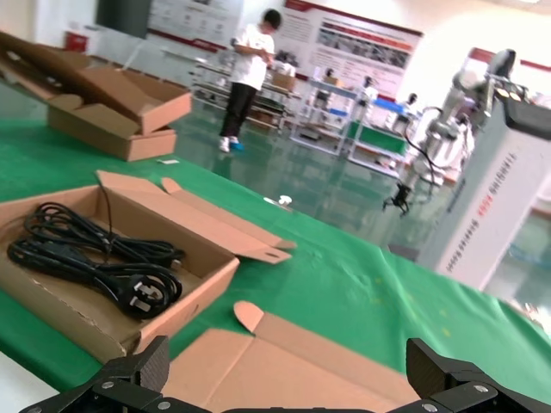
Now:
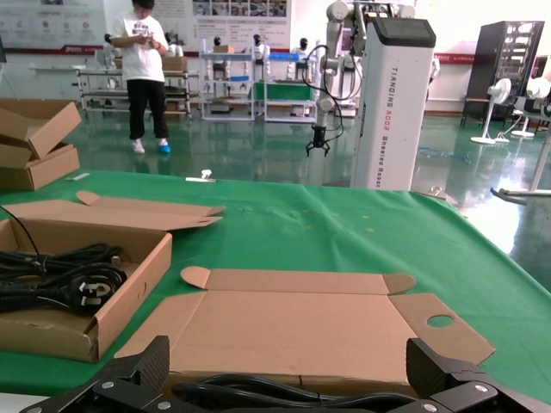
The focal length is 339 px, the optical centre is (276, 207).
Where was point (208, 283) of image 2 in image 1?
[258, 328]
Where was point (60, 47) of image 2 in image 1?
[191, 39]
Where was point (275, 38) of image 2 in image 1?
[386, 85]
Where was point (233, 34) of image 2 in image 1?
[346, 70]
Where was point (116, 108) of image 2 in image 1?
[217, 104]
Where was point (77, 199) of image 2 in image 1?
[160, 184]
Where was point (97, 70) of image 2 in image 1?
[214, 66]
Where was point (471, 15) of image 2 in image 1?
out of view
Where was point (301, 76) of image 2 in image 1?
[399, 128]
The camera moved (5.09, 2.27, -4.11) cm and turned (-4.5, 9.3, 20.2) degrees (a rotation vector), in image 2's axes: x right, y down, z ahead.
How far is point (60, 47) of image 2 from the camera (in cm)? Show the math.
Same point in image 1: (191, 39)
Lens distortion: small
Without the rotation = (191, 39) rotated by (4.5, -9.3, -20.2) degrees = (60, 46)
Parallax in y = 46 - 47 = -1 px, too small to triangulate
Estimated depth ≈ 458.7 cm
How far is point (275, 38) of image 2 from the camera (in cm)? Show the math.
Same point in image 1: (386, 85)
Lens distortion: small
Without the rotation = (386, 85) rotated by (4.5, -9.3, -20.2) degrees = (278, 37)
Parallax in x = 278 - 275 = 3 px, too small to triangulate
Estimated depth ≈ 477.9 cm
